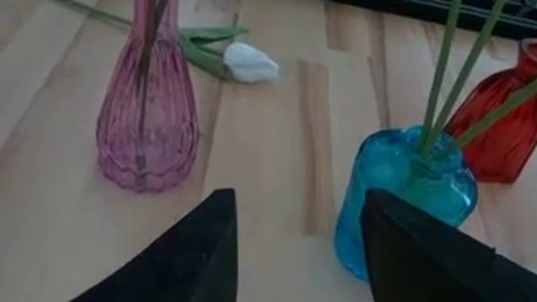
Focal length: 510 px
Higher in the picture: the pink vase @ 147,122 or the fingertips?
the pink vase @ 147,122
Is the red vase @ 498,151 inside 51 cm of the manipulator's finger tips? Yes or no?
yes
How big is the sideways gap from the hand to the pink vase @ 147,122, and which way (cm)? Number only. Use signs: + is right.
-7.7
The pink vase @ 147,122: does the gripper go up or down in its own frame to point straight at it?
down
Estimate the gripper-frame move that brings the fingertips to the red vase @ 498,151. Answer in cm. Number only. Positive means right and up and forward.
17.1, -9.9, 25.7
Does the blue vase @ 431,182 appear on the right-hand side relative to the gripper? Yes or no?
yes
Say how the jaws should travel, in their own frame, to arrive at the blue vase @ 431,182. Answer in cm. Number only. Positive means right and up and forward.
8.0, -6.7, 14.4
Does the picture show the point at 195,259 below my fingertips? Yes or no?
yes
